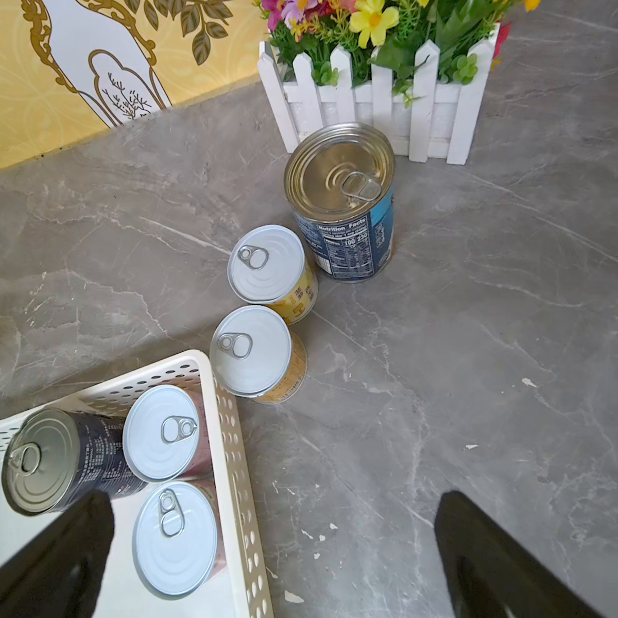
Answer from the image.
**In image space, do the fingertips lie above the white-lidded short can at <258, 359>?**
No.

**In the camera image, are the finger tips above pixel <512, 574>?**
Yes.

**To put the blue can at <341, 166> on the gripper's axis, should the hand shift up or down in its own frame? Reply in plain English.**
To aim directly at the blue can at <341, 166>, the end effector must shift, in its own frame, up.

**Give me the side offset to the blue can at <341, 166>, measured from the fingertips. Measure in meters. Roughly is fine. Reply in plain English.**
Relative to the jaws, the side-to-side position of the blue can at <341, 166> is 0.06 m to the right.

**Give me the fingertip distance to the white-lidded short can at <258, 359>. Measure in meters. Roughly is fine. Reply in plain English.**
The straight-line distance between the gripper tips and the white-lidded short can at <258, 359> is 0.20 m.

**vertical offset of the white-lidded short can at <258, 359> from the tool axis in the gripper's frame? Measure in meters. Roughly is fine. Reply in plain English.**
In the gripper's frame, the vertical correction needed to align with the white-lidded short can at <258, 359> is 0.08 m down.

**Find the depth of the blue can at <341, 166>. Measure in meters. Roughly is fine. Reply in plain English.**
By my estimate, the blue can at <341, 166> is 0.28 m from the camera.

